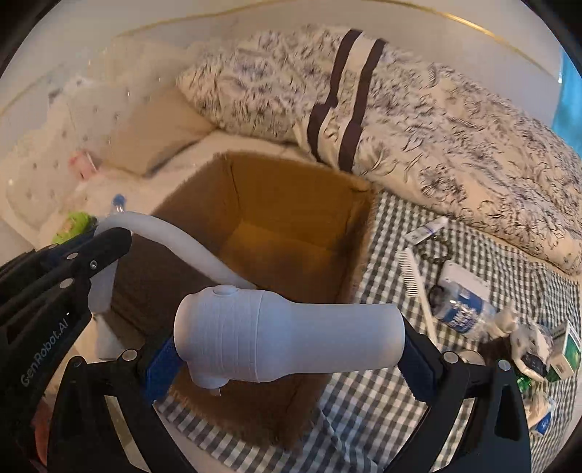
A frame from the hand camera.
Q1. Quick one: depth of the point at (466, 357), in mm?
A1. roughly 226 mm

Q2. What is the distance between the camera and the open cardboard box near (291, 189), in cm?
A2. roughly 29.6 cm

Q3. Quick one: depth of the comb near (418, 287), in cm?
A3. roughly 30.7 cm

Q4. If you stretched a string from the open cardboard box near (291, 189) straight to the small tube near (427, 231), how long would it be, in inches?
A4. roughly 10.6 in

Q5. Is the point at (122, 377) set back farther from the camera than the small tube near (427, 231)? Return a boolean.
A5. false

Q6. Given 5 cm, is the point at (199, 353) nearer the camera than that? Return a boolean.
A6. false

